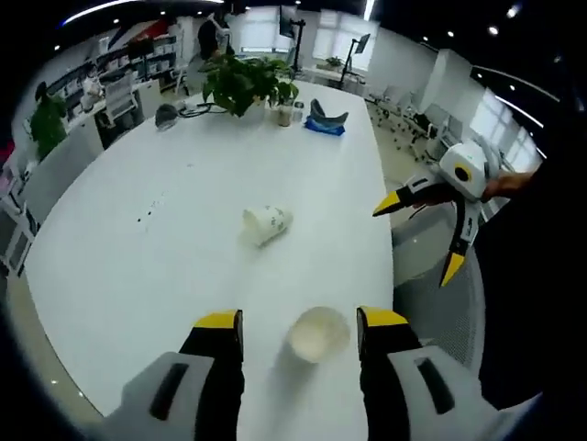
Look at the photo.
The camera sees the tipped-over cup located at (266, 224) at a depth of 350 mm.
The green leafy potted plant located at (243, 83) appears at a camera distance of 518 mm.
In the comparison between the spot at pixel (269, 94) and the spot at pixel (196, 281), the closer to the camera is the spot at pixel (196, 281).
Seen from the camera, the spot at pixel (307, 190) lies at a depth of 509 mm.
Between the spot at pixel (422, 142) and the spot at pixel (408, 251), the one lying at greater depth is the spot at pixel (422, 142).
